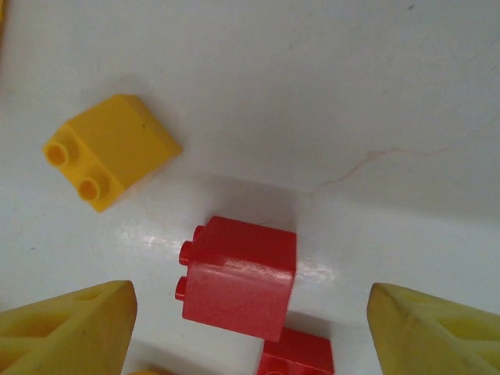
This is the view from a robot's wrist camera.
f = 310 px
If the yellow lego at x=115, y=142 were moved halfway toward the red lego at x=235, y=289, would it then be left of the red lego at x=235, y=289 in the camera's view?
yes

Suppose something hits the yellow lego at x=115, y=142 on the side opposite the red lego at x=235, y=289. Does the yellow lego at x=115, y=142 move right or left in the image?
right

